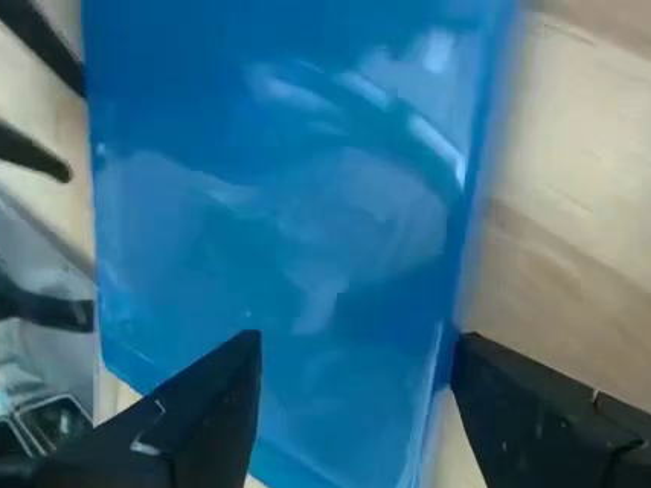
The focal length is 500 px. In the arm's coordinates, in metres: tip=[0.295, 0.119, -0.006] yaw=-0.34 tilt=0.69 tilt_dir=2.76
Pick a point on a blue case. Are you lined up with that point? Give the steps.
Blue case: pixel (296, 115)
Spot straight below the gripper: (411, 333)
Offset right in the image ≈ -0.035 m
Offset up in the image ≈ 0.050 m
Image right, in the arm's axes = (cos(yaw), sin(yaw)) = (cos(-0.34), sin(-0.34)) = (0.943, -0.333)
Image up, in the arm's axes = (-sin(yaw), cos(yaw)) = (0.333, 0.943)
Move = offset right × image right + offset up × image up = -0.035 × (0.943, -0.333) + 0.050 × (0.333, 0.943) = (-0.016, 0.059) m
Goal = tip + move = (0.295, 0.119) + (-0.016, 0.059) = (0.279, 0.178) m
Length of the move = √((-0.016)² + 0.059²) = 0.061 m
Lined up (within 0.02 m)? 0.061 ≥ 0.02, so no
